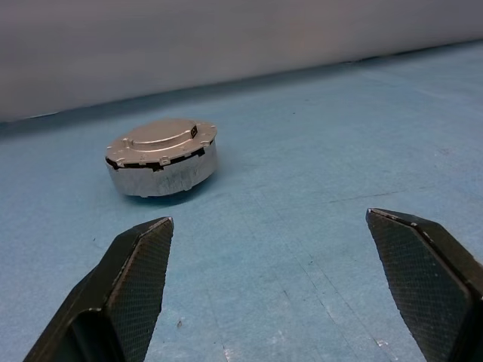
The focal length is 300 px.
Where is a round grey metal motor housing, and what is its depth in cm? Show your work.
Location: (164, 156)
Endpoints: (106, 159), (216, 156)
Size in the image = sqrt((216 - 106)^2 + (159 - 156)^2) = 110 px
Real size ≈ 8.5 cm
Depth = focal length * real size / size in the image = 300 * 8.5 / 110 = 23.2 cm
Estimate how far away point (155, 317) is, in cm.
8.7
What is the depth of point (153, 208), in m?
0.225
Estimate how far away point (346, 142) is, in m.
0.288
